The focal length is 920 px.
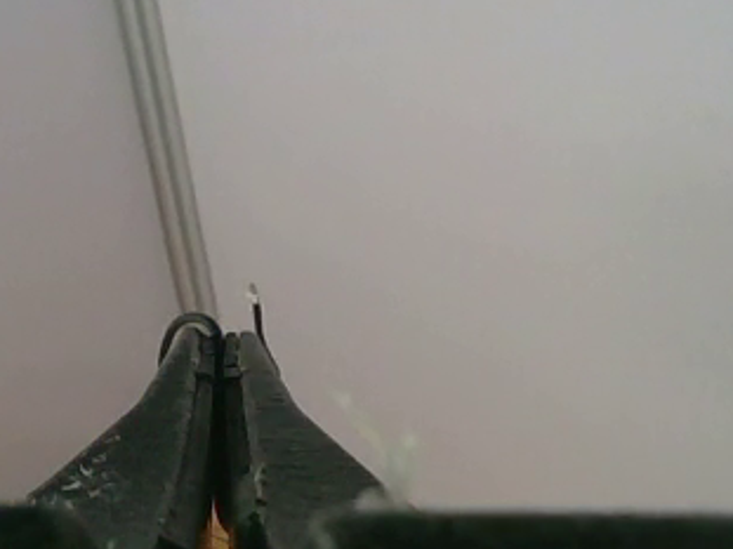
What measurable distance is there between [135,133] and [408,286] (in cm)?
35.6

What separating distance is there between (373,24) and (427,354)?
0.27 meters

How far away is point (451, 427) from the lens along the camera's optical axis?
79.4cm

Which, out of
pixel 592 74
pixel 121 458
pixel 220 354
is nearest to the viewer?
pixel 121 458

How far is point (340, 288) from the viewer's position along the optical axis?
2.742 ft

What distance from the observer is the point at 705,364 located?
1.901ft

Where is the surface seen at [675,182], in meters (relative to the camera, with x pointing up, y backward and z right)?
(0.052, -0.543, 0.171)

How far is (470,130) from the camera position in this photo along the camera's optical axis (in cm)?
64.2

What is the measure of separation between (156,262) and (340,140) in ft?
1.10

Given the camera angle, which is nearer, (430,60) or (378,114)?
(430,60)

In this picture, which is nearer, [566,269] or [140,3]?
[566,269]

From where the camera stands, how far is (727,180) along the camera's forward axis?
0.52 metres

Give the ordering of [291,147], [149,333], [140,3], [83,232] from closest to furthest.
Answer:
[291,147], [140,3], [83,232], [149,333]

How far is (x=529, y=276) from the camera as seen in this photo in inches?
25.85

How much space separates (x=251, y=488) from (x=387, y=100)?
62.5 cm

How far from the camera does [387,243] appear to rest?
2.493ft

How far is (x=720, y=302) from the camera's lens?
555 millimetres

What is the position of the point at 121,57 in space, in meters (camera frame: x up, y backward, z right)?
(0.219, -0.893, -0.246)

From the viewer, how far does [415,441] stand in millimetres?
839

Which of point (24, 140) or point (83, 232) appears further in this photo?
point (83, 232)

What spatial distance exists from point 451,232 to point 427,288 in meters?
0.06

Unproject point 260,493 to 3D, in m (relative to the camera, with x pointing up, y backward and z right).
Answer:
(-0.019, -0.082, -0.010)

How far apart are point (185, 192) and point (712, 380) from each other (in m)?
0.57
